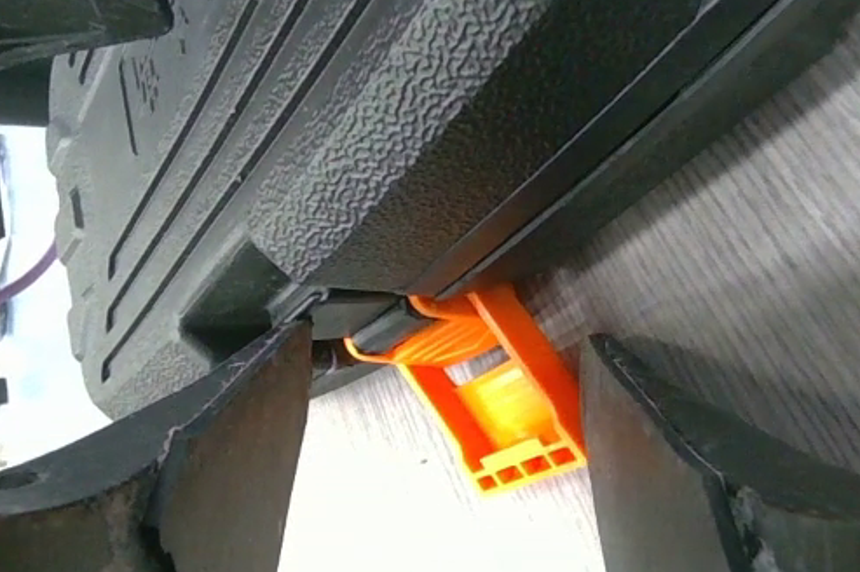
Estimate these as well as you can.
1. left or right of the jaws: the orange latch at (510, 414)
Right.
2. What's the z-distance of the orange latch at (510, 414) from the camera? Round it.
~16 cm.
